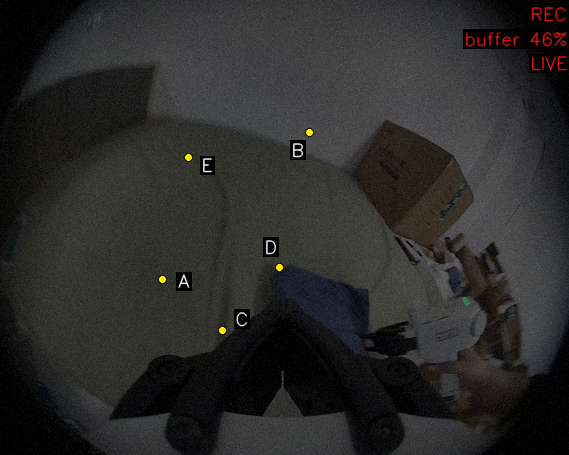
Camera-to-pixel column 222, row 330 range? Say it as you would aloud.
Two hundred two millimetres.
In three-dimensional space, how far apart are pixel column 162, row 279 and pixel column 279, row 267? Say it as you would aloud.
Two hundred thirteen millimetres.
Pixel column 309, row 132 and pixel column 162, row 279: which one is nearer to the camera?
Pixel column 162, row 279.
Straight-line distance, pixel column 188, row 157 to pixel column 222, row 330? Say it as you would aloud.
Five hundred six millimetres.
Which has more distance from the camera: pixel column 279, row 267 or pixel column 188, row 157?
Pixel column 188, row 157.
